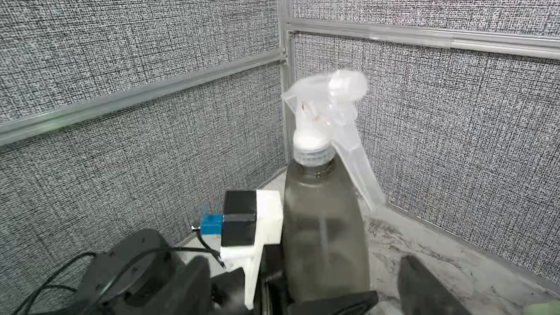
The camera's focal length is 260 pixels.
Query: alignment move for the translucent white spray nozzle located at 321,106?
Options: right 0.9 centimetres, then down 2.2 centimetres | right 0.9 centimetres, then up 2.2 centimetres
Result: right 0.9 centimetres, then up 2.2 centimetres
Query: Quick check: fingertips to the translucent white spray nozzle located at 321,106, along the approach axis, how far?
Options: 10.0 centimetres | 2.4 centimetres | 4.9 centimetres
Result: 10.0 centimetres
